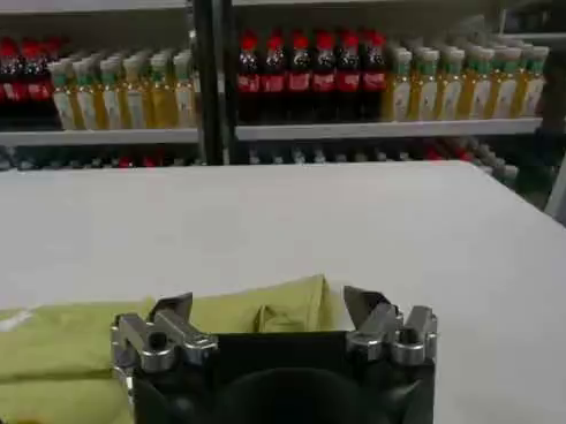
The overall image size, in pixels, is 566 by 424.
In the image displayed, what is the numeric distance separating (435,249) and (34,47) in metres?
1.213

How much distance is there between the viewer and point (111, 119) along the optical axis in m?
1.119

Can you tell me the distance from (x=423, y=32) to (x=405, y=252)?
1.182m

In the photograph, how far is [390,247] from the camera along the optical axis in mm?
439

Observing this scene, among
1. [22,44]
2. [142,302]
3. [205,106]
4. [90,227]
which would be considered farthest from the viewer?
[22,44]

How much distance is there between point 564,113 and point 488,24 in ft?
1.566

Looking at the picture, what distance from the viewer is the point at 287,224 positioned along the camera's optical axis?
484 millimetres

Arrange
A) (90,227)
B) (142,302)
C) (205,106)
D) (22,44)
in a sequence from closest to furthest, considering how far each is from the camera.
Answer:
(142,302) → (90,227) → (205,106) → (22,44)

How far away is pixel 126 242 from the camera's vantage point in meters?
0.441

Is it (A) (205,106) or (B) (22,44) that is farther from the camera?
(B) (22,44)

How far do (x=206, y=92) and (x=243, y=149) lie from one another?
23.3cm

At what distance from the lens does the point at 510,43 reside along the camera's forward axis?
3.742 feet

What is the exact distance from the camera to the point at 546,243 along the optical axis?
447mm

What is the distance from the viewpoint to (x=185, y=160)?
4.312 feet

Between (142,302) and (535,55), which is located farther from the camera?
(535,55)

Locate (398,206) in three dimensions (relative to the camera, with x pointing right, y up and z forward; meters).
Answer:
(0.156, 0.007, 0.529)

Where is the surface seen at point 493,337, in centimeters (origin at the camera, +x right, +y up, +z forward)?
(17.2, -10.2, 31.7)

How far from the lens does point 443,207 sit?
1.726ft

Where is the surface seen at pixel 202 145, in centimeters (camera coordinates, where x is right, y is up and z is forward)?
(-22.9, 18.7, 107.2)

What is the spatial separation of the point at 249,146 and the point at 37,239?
814 mm

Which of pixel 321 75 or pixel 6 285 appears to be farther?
pixel 321 75

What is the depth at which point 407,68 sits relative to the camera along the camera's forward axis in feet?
3.563

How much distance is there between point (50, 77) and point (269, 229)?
99.1 centimetres
